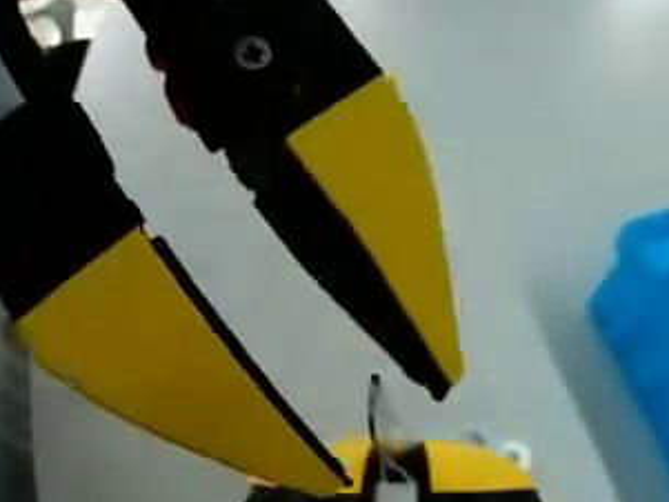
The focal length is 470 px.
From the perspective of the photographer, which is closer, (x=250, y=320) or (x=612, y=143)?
(x=250, y=320)

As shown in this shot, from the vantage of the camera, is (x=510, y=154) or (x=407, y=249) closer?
(x=407, y=249)

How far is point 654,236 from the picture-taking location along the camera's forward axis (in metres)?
0.18

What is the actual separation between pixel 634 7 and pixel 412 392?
517mm

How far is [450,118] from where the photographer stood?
0.29 metres

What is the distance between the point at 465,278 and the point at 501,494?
0.15 metres

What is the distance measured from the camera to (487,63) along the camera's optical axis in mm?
330

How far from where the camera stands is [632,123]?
29.0 cm

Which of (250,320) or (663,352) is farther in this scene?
(250,320)

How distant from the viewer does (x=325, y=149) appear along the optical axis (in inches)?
2.60

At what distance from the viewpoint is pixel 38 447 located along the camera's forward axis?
17.3 centimetres

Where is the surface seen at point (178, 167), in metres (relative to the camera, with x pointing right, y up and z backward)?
(-0.094, 0.048, -0.269)

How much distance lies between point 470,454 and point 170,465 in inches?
5.22

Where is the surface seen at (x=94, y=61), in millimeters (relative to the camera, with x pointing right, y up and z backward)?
(-213, 157, -350)

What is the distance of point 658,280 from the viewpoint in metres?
0.15

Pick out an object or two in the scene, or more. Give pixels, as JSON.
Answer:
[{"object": "tweezers", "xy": [372, 432]}]

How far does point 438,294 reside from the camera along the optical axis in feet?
0.24

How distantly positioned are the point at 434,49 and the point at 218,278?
24.3 centimetres
